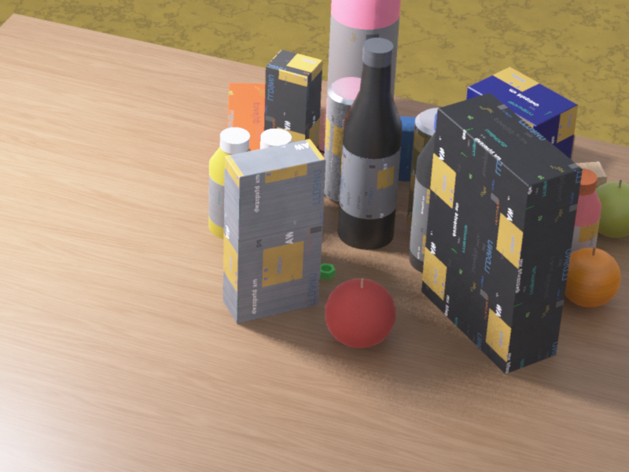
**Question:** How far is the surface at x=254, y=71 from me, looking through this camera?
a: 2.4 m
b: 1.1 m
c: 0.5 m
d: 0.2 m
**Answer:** a: 2.4 m

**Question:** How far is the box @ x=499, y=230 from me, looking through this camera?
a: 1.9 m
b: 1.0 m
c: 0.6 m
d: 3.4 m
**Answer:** a: 1.9 m

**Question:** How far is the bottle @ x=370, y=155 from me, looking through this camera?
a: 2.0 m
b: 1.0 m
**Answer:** a: 2.0 m

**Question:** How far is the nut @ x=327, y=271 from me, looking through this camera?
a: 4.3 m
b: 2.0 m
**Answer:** b: 2.0 m

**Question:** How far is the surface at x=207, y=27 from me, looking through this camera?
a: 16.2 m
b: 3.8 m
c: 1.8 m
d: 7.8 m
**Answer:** b: 3.8 m

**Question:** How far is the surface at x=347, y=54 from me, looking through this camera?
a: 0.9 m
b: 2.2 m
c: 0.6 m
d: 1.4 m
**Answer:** b: 2.2 m

